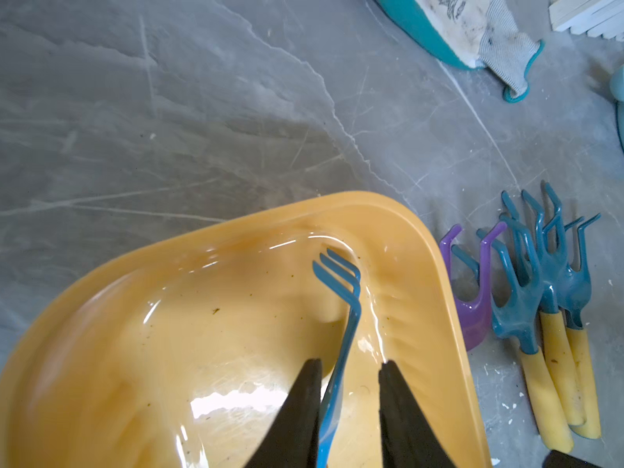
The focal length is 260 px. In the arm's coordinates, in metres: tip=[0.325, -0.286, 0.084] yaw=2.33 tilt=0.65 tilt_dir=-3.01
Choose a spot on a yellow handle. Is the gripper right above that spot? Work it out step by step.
Yellow handle: at (589, 431)
Spot straight below the gripper: (296, 317)
Gap right in the image ≈ 0.296 m
Gap up in the image ≈ -0.136 m
Image right, in the arm's axes = (cos(yaw), sin(yaw)) = (cos(2.33), sin(2.33)) = (-0.688, 0.725)
Image up, in the arm's axes = (-sin(yaw), cos(yaw)) = (-0.725, -0.688)
Move = gap right · image right + gap up · image up = 0.296 · (-0.688, 0.725) + (-0.136) · (-0.725, -0.688) = (-0.105, 0.308) m
Goal = tip + move = (0.325, -0.286) + (-0.105, 0.308) = (0.220, 0.022) m
Distance to move = √((-0.105)² + 0.308²) = 0.325 m
Lined up (within 0.02 m)? 0.325 ≥ 0.02, so no
